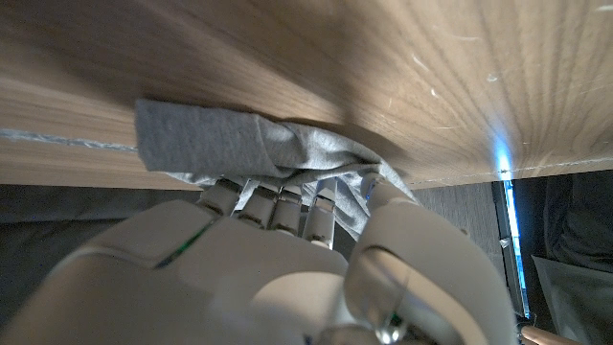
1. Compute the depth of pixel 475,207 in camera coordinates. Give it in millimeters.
1519 millimeters.
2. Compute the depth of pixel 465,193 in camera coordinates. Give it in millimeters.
1561 millimeters.
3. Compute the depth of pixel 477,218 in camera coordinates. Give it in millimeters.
1507 millimeters.
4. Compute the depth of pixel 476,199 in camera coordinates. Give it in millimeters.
1520 millimeters.
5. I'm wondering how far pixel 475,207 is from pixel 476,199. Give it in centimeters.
5.1 centimeters.
